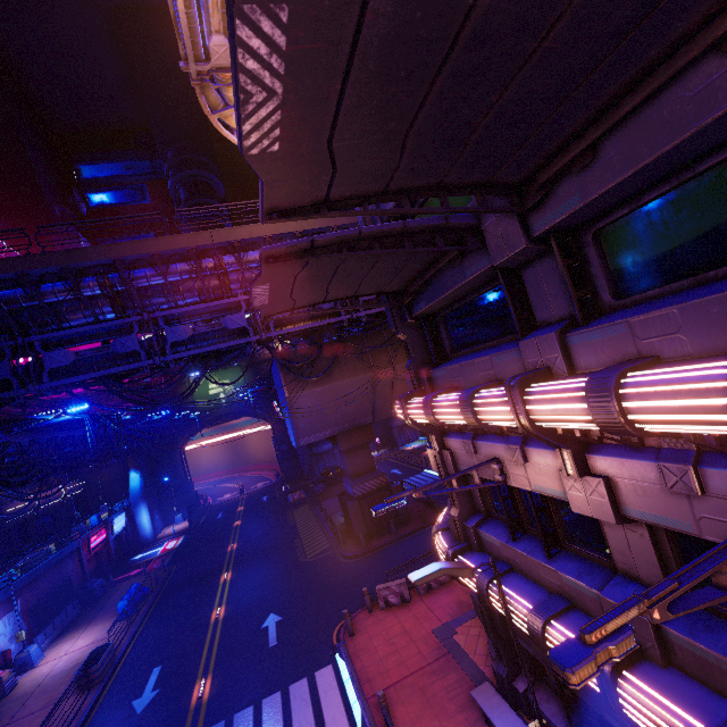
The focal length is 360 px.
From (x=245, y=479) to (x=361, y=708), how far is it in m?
59.1

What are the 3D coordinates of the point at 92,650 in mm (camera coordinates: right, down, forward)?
(-14277, 15115, 19156)

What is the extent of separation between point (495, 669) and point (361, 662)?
5.47m

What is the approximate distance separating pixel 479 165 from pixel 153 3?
70739 mm

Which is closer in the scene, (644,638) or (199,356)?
(644,638)

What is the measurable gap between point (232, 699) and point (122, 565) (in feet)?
97.8

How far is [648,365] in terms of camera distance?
15.0 feet

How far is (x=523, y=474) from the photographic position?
25.6 ft

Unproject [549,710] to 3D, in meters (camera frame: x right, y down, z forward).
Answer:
(4.86, 9.08, 9.51)

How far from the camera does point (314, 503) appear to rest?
1473 inches

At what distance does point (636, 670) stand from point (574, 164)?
25.3ft

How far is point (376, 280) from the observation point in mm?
9070

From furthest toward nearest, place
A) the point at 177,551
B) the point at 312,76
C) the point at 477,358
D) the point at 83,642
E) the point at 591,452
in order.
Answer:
the point at 177,551, the point at 83,642, the point at 477,358, the point at 591,452, the point at 312,76

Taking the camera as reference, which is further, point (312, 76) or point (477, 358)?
point (477, 358)

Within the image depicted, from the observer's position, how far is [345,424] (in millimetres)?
25672

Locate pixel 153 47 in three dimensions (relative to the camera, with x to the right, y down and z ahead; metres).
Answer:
(-29.75, -44.90, 51.59)

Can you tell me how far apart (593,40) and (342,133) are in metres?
2.42

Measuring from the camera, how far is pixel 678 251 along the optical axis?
477 centimetres

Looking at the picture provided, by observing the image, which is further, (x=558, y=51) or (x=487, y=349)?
(x=487, y=349)

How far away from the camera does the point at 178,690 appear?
15.8 metres

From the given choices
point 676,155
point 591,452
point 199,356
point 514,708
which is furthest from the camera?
point 199,356

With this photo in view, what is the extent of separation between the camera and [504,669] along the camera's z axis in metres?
10.6

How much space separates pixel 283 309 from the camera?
9.30 m
